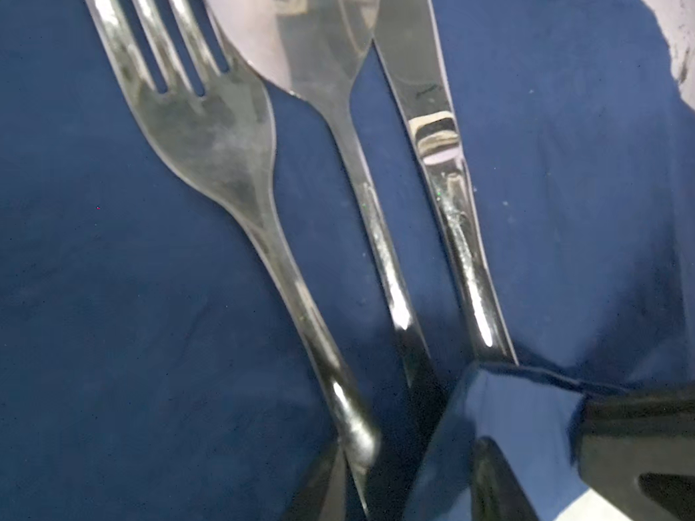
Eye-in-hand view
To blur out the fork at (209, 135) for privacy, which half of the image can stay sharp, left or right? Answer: right
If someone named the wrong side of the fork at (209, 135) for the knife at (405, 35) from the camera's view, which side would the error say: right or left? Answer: left
